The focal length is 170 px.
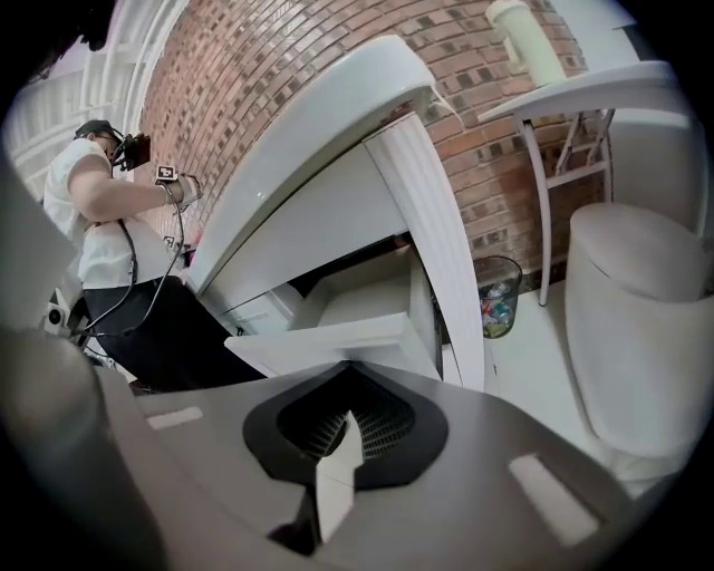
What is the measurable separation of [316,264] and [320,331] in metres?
0.126

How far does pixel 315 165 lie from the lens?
0.133 m

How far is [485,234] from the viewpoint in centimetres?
56.2

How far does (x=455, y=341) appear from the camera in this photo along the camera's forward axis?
0.806 feet

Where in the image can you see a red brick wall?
(334, 57)

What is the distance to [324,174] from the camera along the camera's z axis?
14.6 centimetres

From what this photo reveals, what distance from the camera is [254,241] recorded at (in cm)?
21.5

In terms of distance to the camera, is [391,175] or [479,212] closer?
[391,175]

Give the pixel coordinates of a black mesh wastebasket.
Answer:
(497,292)

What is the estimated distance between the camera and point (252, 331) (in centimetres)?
43.3

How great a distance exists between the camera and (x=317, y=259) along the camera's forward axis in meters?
0.219

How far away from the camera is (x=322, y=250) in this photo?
8.19 inches

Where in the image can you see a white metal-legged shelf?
[581,95]

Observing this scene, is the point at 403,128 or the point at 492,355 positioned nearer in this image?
the point at 403,128

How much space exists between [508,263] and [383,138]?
30.71 inches

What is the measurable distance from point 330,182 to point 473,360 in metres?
0.372

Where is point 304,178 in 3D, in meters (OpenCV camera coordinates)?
(-0.053, -0.101, 0.148)

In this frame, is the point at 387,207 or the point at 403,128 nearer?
the point at 403,128

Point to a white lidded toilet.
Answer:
[642, 325]

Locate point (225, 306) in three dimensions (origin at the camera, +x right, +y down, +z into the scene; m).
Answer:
(-0.348, 0.067, 0.376)
